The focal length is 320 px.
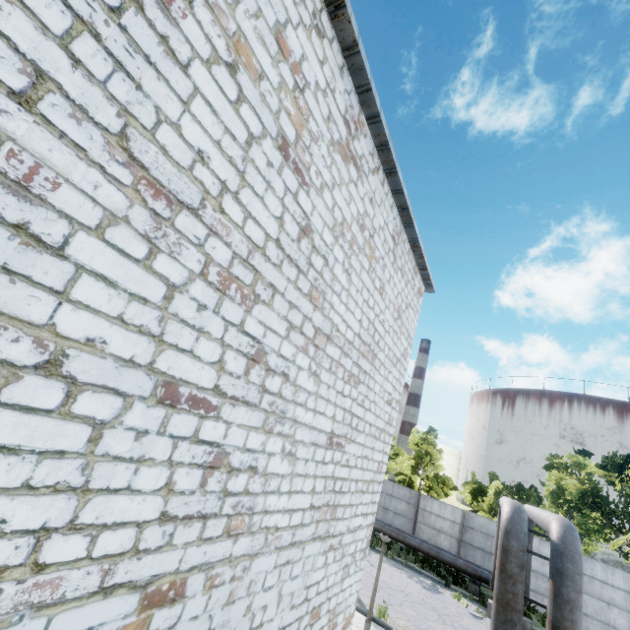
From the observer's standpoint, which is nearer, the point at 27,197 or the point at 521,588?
the point at 27,197

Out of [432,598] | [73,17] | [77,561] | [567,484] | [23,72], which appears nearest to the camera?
[23,72]

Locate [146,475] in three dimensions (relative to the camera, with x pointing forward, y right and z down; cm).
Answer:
(289, -155, 148)

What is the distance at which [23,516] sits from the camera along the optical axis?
85.1 inches

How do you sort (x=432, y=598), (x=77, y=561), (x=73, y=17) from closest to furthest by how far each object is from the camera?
(x=73, y=17), (x=77, y=561), (x=432, y=598)

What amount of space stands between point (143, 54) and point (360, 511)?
29.1 feet

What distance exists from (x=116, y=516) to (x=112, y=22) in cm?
393

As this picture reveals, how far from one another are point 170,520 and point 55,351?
80.8 inches

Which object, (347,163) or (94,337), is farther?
(347,163)

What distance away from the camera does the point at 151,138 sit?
266 cm

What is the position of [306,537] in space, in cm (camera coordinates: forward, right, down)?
(549, -15, 388)

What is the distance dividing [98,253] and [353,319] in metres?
4.64

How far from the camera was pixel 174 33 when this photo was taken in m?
2.76

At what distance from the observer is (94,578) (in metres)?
2.59

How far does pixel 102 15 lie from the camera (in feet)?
7.54

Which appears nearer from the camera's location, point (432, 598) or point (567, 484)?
point (432, 598)

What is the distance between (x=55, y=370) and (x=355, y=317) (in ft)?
16.2

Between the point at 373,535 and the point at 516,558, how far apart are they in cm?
1753

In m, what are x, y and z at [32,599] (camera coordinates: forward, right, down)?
(2.25, -2.02, 2.04)

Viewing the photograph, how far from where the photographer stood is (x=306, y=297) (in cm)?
484

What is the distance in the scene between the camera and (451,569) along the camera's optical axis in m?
19.5

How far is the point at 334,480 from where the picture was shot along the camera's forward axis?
20.4 ft

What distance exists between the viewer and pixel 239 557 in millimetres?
4066
